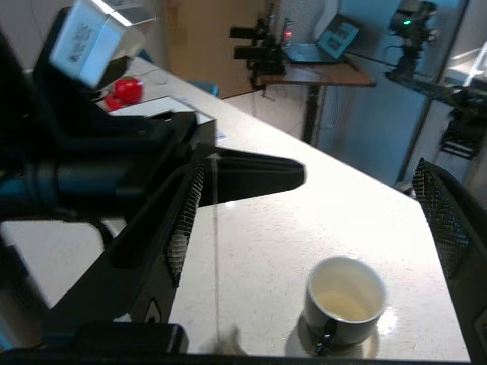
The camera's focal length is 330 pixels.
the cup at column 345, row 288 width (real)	9.5 cm
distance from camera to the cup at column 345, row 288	38.1 cm
